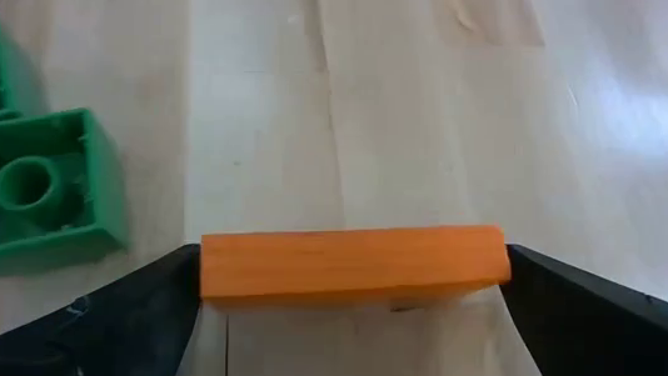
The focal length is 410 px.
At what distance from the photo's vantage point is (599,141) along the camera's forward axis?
0.15 meters

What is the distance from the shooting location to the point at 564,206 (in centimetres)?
13.4

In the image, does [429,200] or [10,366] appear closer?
[10,366]

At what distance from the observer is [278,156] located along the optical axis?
0.12 m

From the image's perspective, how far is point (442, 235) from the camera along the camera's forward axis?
0.317 ft

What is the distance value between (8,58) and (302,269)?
0.09 metres

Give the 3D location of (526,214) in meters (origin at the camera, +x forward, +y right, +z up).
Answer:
(0.131, 0.061, -0.008)

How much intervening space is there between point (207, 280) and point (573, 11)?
177mm

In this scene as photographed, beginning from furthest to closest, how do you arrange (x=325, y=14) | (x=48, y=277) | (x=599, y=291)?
(x=325, y=14) → (x=48, y=277) → (x=599, y=291)

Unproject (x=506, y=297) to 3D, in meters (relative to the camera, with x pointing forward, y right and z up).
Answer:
(0.107, 0.045, -0.029)

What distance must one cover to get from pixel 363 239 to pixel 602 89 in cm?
12.4

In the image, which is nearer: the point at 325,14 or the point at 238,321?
the point at 238,321

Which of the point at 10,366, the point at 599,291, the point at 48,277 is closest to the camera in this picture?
the point at 10,366

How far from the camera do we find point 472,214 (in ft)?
0.42

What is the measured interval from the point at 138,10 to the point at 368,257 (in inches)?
4.59

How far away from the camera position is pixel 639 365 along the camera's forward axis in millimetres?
68

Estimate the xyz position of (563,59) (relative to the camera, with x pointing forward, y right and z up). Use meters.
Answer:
(0.159, 0.088, 0.049)

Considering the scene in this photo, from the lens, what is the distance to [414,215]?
0.410 feet

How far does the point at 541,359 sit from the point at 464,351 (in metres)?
0.02

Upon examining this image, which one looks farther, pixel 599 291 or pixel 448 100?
pixel 448 100

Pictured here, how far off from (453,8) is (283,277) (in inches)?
5.08

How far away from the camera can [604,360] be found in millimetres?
75

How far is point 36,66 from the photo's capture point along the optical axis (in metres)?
0.12
